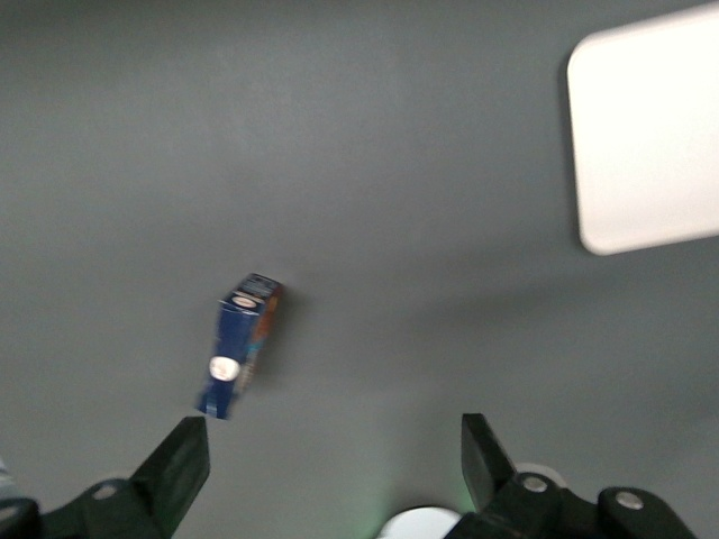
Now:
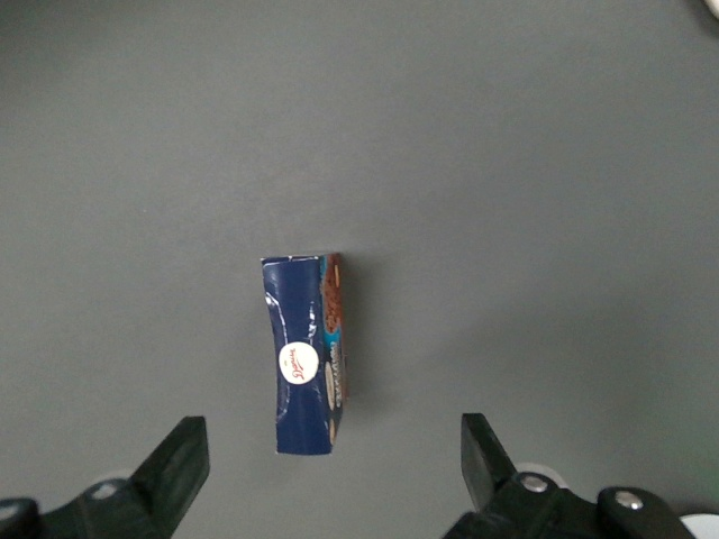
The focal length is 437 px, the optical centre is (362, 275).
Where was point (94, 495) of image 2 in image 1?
on the gripper
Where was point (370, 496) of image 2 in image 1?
[315, 421]
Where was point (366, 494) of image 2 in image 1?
[313, 419]
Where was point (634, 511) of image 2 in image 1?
on the gripper
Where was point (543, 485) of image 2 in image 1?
on the gripper
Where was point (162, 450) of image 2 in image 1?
on the gripper
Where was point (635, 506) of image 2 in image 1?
on the gripper
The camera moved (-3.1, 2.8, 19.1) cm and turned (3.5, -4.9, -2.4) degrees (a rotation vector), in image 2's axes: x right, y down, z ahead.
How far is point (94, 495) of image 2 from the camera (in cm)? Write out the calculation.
In image 1: it moves with the camera, so can't triangulate
Estimated depth ≈ 10.3 cm
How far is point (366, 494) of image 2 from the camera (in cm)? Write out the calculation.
In image 1: (313, 419)
Lens distortion: small
Corrected for the turn = (313, 419) rotated by (-3.5, 4.9, 2.4) degrees = (343, 447)
Shift in y = 447 - 494 = -47 px
Pixels from centre = 447 - 275 = 172 px
Depth = (focal length × move down - pixels from centre × move ahead) / shift = (437 × 2.8 - 172 × 19.1) / (-47) = (1223.6 - 3285.2) / (-47) = -2061.6 / (-47) = 43.9 cm
